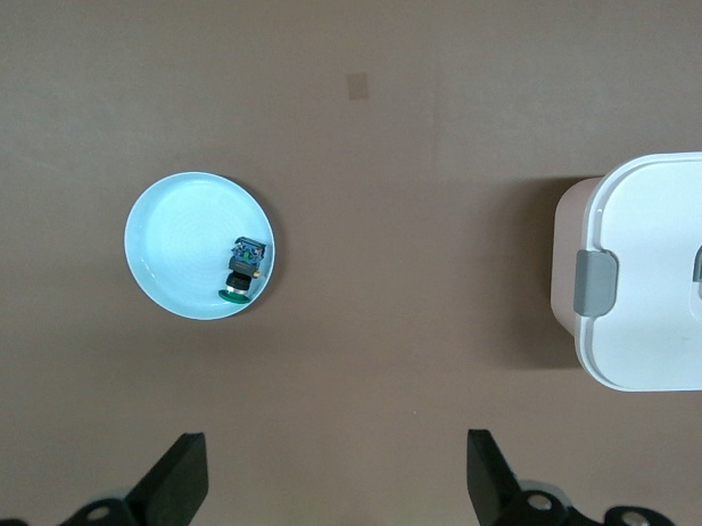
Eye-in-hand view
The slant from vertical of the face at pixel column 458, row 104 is 90 degrees.
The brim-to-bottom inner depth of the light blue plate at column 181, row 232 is 16 mm.
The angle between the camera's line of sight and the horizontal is 79 degrees.
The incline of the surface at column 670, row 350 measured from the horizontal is 1 degree.
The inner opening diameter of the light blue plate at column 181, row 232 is 173 mm.
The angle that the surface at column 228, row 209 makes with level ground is 1 degree.
